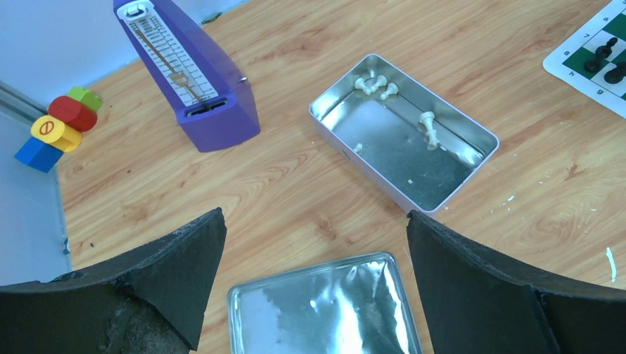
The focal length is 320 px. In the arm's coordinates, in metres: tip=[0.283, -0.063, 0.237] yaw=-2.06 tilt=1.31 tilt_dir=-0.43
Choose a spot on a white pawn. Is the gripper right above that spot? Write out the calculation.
White pawn: pixel (392, 88)
Where the gripper would land: (359, 276)
Error right in the picture ≈ 0.054 m
Error up in the picture ≈ 0.233 m
Picture right, in the arm's axes = (cos(yaw), sin(yaw)) = (cos(-2.06), sin(-2.06)) = (-0.470, -0.883)
Picture up, in the arm's axes = (-sin(yaw), cos(yaw)) = (0.883, -0.470)
Move = error right × picture right + error up × picture up = 0.054 × (-0.470, -0.883) + 0.233 × (0.883, -0.470) = (0.180, -0.157) m
Goal = tip + move = (0.283, -0.063) + (0.180, -0.157) = (0.463, -0.220) m
Length of the move = √(0.180² + (-0.157)²) = 0.239 m
Lined up (within 0.02 m)? 0.239 ≥ 0.02, so no
